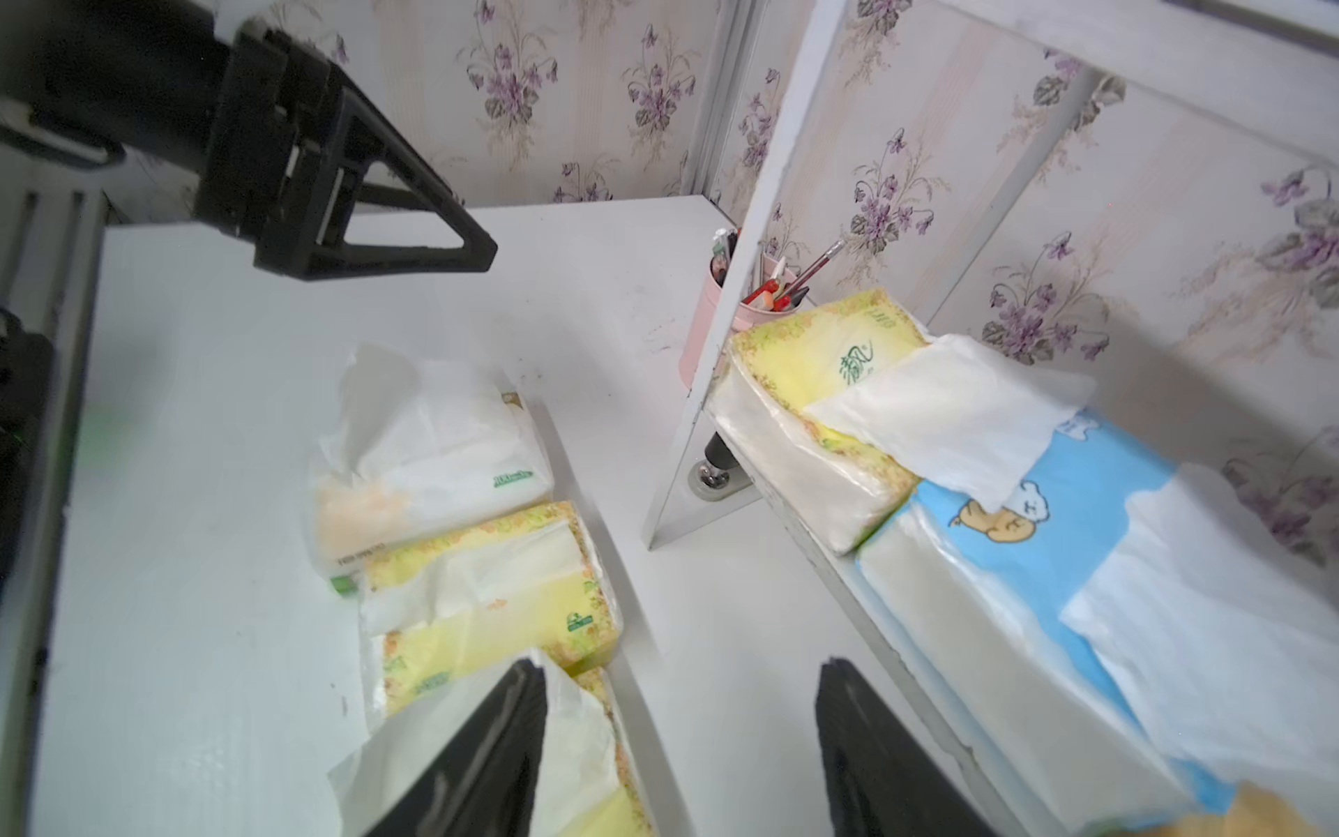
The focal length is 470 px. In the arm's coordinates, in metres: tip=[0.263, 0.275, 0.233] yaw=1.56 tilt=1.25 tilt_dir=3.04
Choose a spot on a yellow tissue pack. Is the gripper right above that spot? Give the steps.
Yellow tissue pack: pixel (499, 588)
Where the gripper would land: (584, 807)
Offset right in the picture ≈ -0.062 m
Offset up in the picture ≈ 0.092 m
Picture right, in the arm's axes = (cos(yaw), sin(yaw)) = (cos(1.56), sin(1.56)) = (0.011, 1.000)
Picture up, in the arm's axes = (-sin(yaw), cos(yaw)) = (-1.000, 0.011)
Move = offset right × picture right + offset up × picture up = -0.062 × (0.011, 1.000) + 0.092 × (-1.000, 0.011) = (-0.093, -0.061) m
Goal = tip + move = (0.263, 0.275) + (-0.093, -0.061) = (0.170, 0.214) m
Length of the move = √((-0.093)² + (-0.061)²) = 0.111 m
Lined up (within 0.02 m)? 0.111 ≥ 0.02, so no
